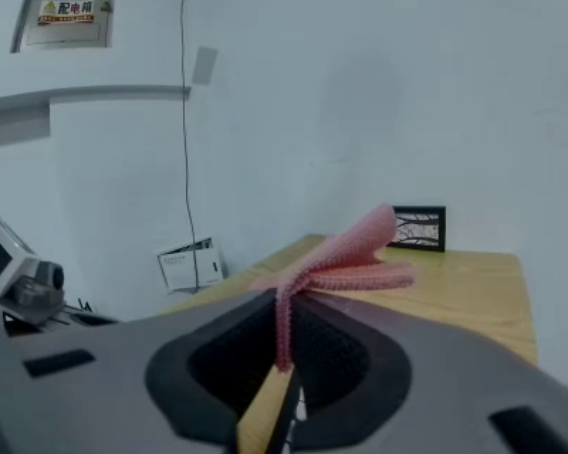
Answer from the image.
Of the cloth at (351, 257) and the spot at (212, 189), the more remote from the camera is the spot at (212, 189).
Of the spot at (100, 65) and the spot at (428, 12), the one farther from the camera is the spot at (100, 65).
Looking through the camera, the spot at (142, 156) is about 85 cm away.
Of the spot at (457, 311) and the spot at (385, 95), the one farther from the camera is the spot at (385, 95).
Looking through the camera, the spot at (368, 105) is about 45 cm away.
